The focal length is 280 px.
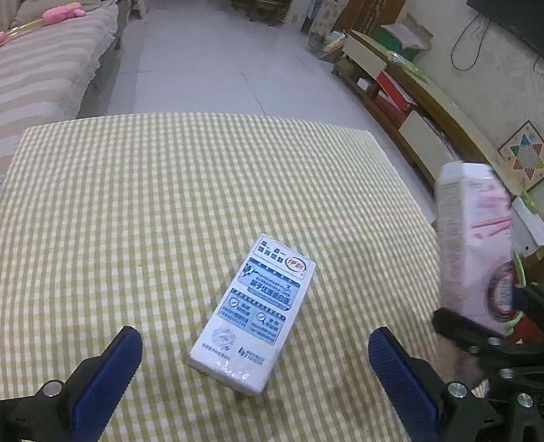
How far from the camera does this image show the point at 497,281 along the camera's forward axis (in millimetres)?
130

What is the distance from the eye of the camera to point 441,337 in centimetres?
14.4

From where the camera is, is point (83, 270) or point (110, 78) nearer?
point (83, 270)

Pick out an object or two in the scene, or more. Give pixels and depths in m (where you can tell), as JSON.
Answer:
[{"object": "striped sofa", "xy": [8, 86]}, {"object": "white-and-blue rectangular milk carton", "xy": [253, 315], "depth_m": 0.172}, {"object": "green-and-white checked tablecloth", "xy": [146, 219], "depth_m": 0.235}, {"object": "black wall screen", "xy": [531, 13]}, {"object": "pink-and-white torn-open paper carton", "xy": [474, 246], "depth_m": 0.137}]

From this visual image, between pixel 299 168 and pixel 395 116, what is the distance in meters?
1.41

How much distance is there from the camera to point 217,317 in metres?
0.16

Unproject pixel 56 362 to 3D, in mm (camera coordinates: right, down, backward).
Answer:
(-153, 96, -139)

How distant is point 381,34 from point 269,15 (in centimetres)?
142.4

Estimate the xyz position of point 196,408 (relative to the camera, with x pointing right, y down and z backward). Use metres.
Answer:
(-0.051, 0.127, -0.157)

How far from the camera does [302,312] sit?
227 millimetres

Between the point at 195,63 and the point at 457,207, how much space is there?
5.461ft

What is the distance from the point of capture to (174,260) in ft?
0.72

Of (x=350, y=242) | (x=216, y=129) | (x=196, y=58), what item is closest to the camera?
(x=350, y=242)

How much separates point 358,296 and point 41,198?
328mm

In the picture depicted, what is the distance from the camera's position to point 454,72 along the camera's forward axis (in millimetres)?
1343

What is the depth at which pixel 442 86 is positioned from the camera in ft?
4.78

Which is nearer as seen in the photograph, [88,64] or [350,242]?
[350,242]

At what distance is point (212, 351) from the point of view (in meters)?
0.15
